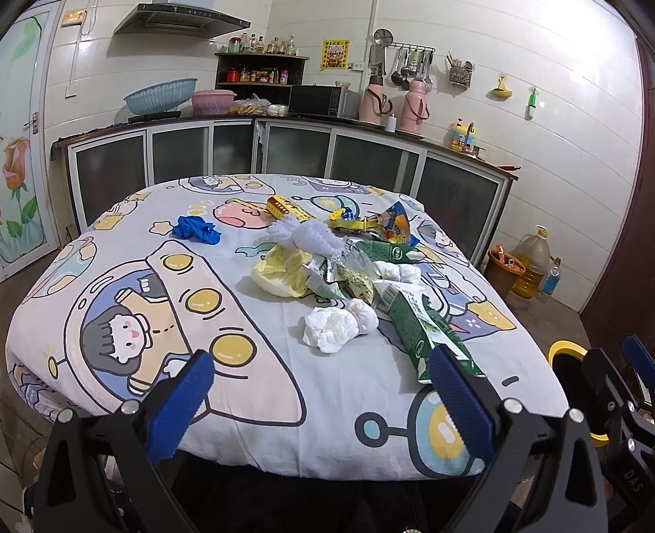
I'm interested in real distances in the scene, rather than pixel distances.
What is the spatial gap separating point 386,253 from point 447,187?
1.171 metres

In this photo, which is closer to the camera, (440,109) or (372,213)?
(372,213)

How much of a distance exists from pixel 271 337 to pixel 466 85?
2.025m

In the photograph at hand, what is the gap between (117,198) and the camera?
1.152 metres

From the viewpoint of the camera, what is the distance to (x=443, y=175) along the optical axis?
1.314 metres

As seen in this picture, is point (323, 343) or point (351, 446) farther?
point (323, 343)

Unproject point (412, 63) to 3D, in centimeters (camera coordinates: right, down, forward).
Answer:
(64.9, -154.1, 150.4)

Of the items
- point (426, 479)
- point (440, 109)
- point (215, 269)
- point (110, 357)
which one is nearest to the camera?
point (426, 479)

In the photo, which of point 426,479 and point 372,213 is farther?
point 372,213

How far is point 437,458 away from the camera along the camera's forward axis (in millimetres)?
177

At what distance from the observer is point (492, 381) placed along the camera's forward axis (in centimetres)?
24.5

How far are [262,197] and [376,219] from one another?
297mm

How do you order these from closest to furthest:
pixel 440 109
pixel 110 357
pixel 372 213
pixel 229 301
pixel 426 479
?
pixel 426 479
pixel 110 357
pixel 229 301
pixel 372 213
pixel 440 109

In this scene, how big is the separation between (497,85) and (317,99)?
1353 mm

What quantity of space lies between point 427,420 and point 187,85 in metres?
1.941

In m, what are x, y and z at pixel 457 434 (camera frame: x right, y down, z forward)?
(0.125, 0.157, 0.192)

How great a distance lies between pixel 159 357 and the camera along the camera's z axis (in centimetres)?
21.5

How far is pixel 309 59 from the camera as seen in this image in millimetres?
1871

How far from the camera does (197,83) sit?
1.682 meters

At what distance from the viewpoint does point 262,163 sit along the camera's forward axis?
191.3 cm

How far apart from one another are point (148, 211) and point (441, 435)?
630 millimetres

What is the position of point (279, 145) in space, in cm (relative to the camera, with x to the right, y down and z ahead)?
(-34.6, -89.2, 179.0)

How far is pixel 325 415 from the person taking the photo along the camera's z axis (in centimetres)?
19.9
